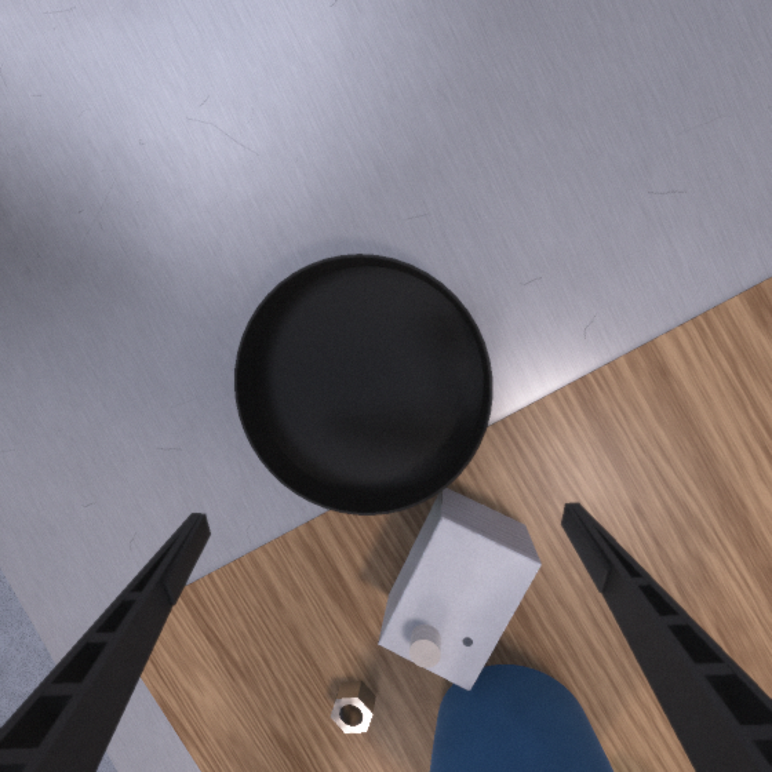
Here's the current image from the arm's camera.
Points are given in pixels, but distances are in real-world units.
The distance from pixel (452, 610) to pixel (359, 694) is 0.08 m.
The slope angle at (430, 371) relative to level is 0°.
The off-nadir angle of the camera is 11°.
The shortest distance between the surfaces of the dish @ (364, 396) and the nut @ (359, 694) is 0.10 m.
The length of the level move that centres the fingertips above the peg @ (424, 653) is 0.07 m.
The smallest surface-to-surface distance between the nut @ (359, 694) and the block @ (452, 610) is 0.05 m.
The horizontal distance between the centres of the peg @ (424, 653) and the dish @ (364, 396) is 0.10 m.
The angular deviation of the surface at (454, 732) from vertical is 6°.
